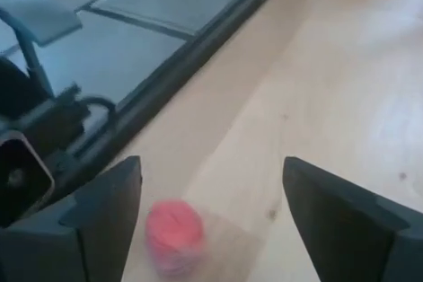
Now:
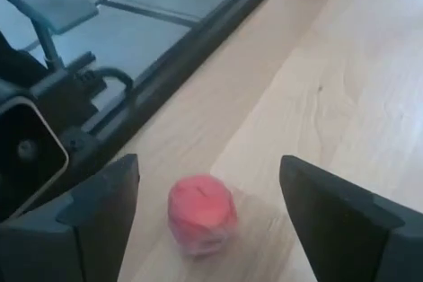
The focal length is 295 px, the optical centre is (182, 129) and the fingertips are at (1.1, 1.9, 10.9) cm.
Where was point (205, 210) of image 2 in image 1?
[176, 233]
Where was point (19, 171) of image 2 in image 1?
[8, 198]
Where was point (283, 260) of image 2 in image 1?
[245, 277]
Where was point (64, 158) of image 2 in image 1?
[49, 184]
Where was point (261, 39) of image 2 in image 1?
[237, 65]
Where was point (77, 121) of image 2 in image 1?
[63, 145]
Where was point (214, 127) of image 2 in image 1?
[189, 153]
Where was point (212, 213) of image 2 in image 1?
[183, 235]
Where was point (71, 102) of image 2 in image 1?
[57, 129]
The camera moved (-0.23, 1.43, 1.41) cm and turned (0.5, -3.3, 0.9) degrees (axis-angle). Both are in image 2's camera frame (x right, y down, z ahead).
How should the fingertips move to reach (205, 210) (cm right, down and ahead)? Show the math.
In image 1: (176, 233)
Lens distortion: small
Without the rotation = (176, 233) rotated by (-0.5, 3.3, -0.9) degrees = (195, 236)
Parallax in y = 236 - 210 = 26 px
Pixels from centre = 236 - 129 = 107 px
Depth = (focal length * move down - pixels from centre * move ahead) / parallax = (295 * 1.43 - 107 * 1.41) / 26 = (421.85 - 150.87) / 26 = 270.98 / 26 = 10.4 cm
Right of the camera = (x - centre x) * depth / focal length = (205 - 182) * 10.4 / 295 = 0.8 cm
Down from the camera = (y - centre y) * depth / focal length = (210 - 129) * 10.4 / 295 = 2.9 cm
Offset = (right, down, depth) - fingertips = (0.8, 2.9, 10.4) - (1.1, 1.9, 10.9) = (-0.3, 1.0, -0.5) cm
Between the fingers? yes
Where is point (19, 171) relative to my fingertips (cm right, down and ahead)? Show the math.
In image 1: (8, 198)
Lens distortion: small
Without the rotation = (8, 198) rotated by (-0.5, 3.3, -0.9) degrees = (31, 201)
Parallax in y = 201 - 171 = 30 px
Pixels from centre = 201 - 129 = 72 px
Depth = (focal length * move down - pixels from centre * move ahead) / parallax = (295 * 1.43 - 72 * 1.41) / 30 = (421.85 - 101.52) / 30 = 320.33 / 30 = 10.7 cm
Right of the camera = (x - centre x) * depth / focal length = (19 - 182) * 10.7 / 295 = -5.9 cm
Down from the camera = (y - centre y) * depth / focal length = (171 - 129) * 10.7 / 295 = 1.5 cm
Offset = (right, down, depth) - fingertips = (-5.9, 1.5, 10.7) - (1.1, 1.9, 10.9) = (-7.0, -0.4, -0.2) cm
Between the fingers? no
